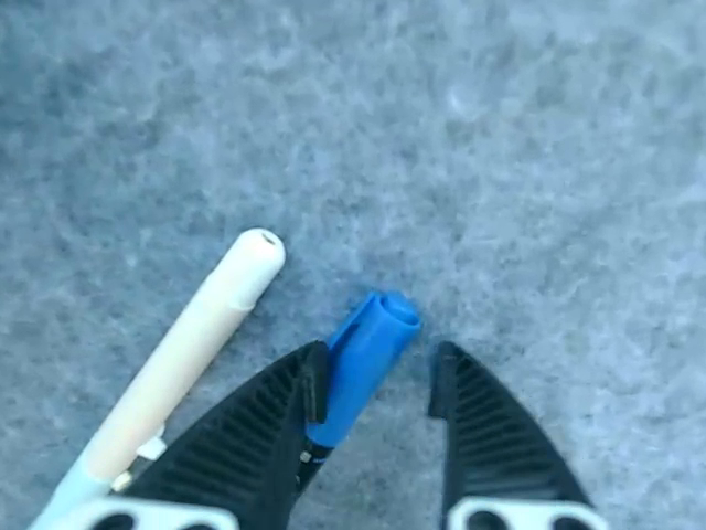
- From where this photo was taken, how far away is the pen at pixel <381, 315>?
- 11 cm.
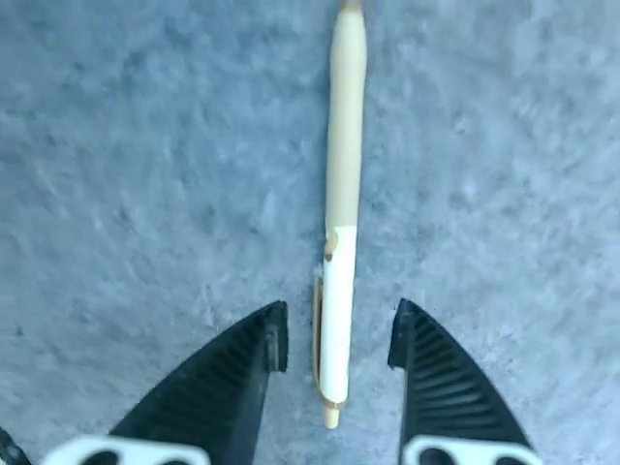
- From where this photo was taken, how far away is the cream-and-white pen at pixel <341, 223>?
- 15 cm.
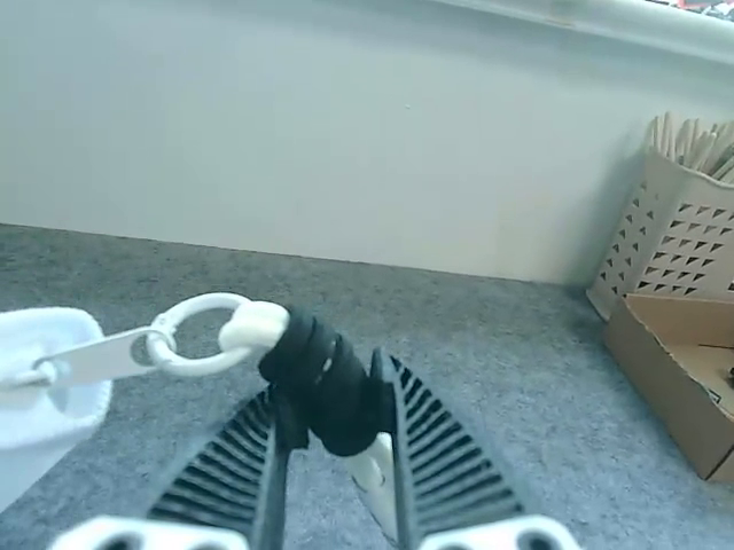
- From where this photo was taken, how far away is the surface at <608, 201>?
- 52 cm.
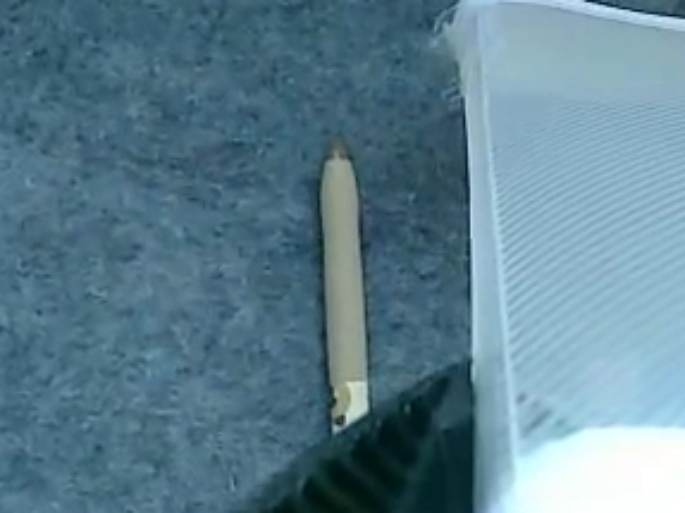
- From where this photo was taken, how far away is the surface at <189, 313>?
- 32 cm.
